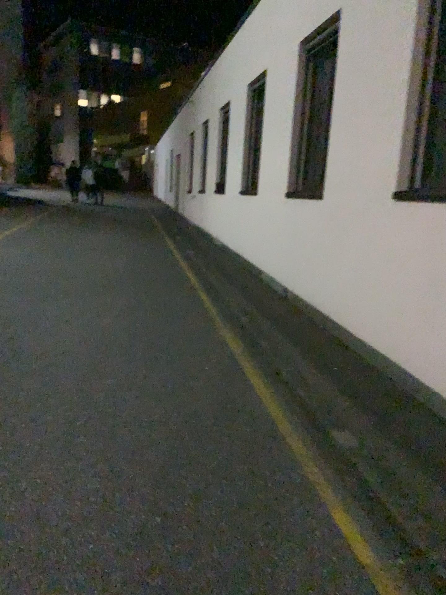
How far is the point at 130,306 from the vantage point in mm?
4957

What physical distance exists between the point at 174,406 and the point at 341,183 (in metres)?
2.67

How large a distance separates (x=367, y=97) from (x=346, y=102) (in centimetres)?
43

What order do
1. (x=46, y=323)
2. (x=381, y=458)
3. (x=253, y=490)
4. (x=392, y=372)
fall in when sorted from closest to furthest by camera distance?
(x=253, y=490) → (x=381, y=458) → (x=392, y=372) → (x=46, y=323)

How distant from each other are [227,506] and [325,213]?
3398mm

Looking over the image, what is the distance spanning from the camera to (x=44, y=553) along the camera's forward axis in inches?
69.9

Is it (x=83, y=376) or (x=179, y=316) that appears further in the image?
(x=179, y=316)

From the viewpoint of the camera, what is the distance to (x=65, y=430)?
260 centimetres

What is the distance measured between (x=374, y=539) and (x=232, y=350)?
85.7 inches

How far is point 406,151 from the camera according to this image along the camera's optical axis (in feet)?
11.7

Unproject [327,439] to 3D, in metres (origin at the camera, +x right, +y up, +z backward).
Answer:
(0.59, -0.83, -2.77)

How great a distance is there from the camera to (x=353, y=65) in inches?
175

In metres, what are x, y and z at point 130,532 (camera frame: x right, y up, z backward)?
(-0.36, -0.94, -1.92)

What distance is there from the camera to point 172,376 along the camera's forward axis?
3.45 m

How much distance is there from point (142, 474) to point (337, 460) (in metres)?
1.01

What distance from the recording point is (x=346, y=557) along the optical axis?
1.91 metres

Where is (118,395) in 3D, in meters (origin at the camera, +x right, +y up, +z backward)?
(-0.64, -0.65, -3.07)

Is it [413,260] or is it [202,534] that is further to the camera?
[413,260]

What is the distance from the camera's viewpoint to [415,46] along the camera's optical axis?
3443mm

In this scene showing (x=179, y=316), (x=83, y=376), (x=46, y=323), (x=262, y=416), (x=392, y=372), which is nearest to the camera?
(x=262, y=416)

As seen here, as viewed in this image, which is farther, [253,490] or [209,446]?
[209,446]

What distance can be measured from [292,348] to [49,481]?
2.44 meters

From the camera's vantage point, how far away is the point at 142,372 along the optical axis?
3.47 m
